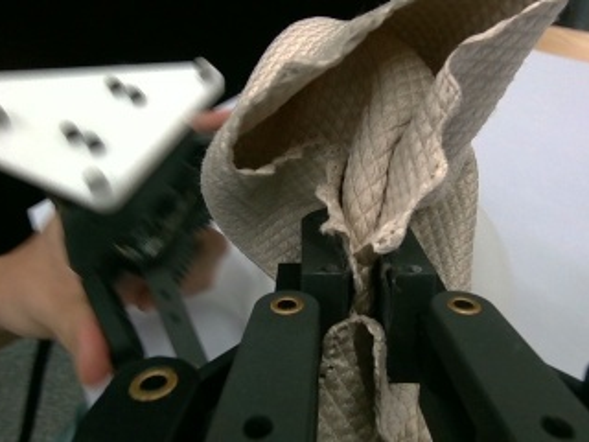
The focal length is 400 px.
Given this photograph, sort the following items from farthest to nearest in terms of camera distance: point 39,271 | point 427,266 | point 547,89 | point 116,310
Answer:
point 547,89 → point 39,271 → point 116,310 → point 427,266

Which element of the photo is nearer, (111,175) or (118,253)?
(111,175)

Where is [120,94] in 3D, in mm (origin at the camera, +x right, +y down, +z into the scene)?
(-55, -40, 129)

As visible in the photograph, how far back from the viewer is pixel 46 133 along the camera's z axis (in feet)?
0.397

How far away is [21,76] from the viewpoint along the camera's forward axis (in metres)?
0.129

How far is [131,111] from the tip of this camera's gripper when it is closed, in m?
0.079

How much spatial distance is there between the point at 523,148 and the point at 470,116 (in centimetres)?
27.8

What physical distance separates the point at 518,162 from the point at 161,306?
0.284 metres

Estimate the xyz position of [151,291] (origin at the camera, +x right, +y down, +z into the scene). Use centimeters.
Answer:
(-5.5, 2.7, 15.7)

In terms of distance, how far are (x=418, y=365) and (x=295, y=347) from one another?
0.030 metres

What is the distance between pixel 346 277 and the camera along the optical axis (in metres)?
0.081

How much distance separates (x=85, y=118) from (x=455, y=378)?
122 mm

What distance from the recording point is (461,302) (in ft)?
0.233

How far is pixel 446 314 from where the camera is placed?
2.66 inches

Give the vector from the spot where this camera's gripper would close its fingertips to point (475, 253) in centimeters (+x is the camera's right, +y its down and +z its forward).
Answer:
(10.6, 1.5, 14.8)

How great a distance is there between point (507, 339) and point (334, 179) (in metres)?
0.053

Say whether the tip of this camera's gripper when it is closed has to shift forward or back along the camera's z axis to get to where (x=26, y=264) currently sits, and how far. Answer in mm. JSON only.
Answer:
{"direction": "forward", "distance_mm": 78}

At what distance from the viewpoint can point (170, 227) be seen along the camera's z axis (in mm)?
165

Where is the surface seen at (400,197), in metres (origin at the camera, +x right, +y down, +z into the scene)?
(0.023, -0.005, 0.085)

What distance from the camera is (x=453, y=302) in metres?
0.071

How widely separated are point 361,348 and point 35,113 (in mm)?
116

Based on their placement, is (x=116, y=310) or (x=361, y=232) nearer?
(x=361, y=232)

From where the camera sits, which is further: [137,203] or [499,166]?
[499,166]

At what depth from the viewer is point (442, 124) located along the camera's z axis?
0.077m

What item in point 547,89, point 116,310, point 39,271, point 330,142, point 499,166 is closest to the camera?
point 330,142

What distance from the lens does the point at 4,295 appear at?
0.201 metres

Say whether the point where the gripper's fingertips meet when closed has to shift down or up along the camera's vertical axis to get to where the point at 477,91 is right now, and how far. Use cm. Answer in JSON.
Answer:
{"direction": "up", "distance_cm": 3.3}
